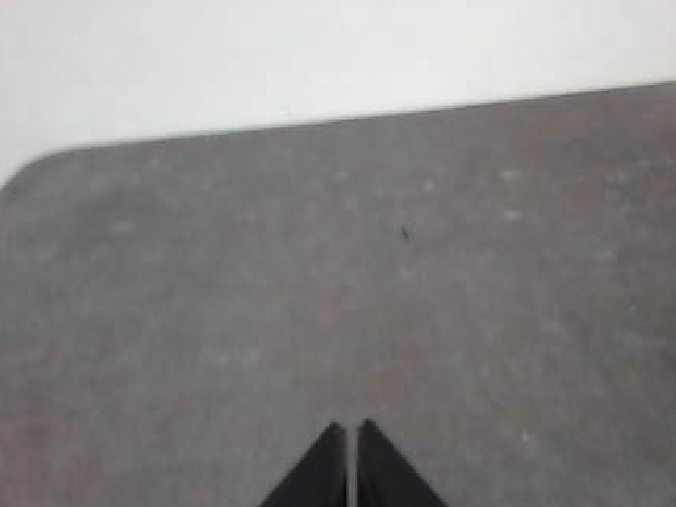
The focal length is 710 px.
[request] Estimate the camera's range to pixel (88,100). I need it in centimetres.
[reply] around 69.3 cm
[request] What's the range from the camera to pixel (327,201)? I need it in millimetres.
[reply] around 540 mm
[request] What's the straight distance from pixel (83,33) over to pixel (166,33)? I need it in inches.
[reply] around 3.0 in
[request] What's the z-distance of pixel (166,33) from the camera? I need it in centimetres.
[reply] around 66.9 cm
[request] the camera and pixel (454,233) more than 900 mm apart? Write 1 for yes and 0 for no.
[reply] 0
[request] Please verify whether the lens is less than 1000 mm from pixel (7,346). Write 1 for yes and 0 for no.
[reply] 1
